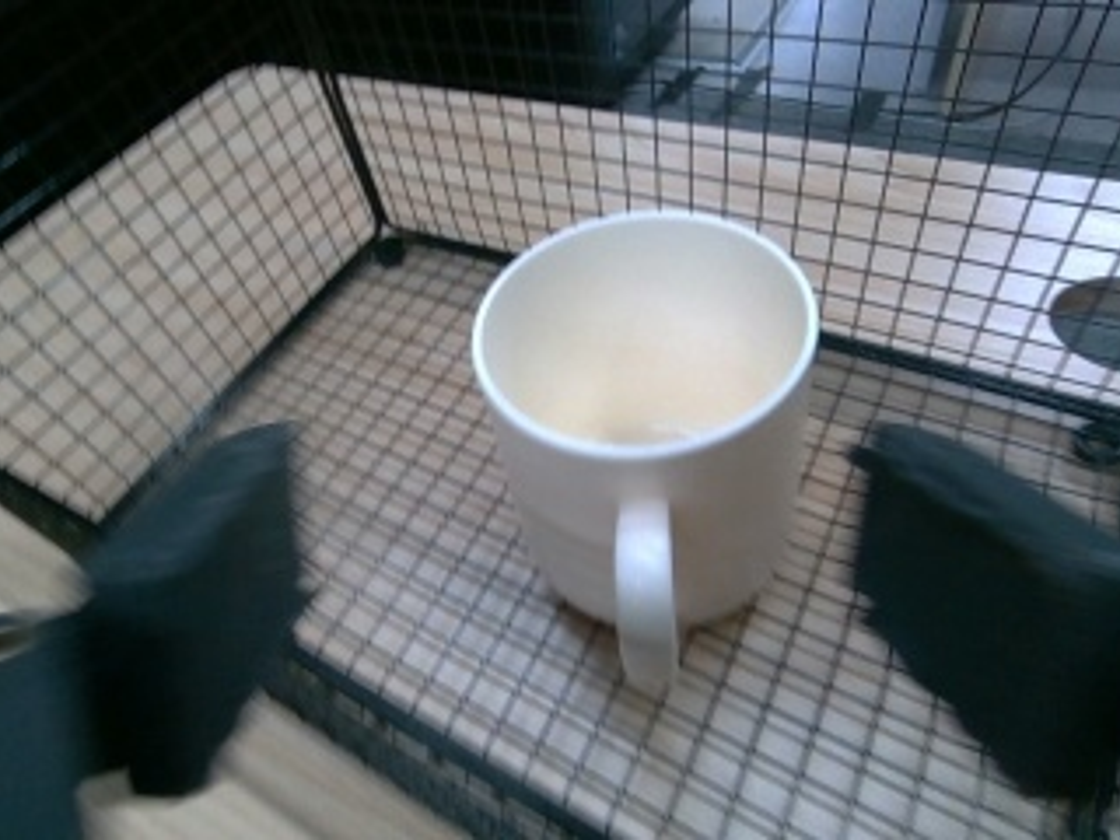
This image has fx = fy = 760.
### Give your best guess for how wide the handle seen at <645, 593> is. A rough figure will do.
11 mm.

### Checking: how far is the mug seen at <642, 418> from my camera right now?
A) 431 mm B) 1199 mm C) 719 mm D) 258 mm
D)

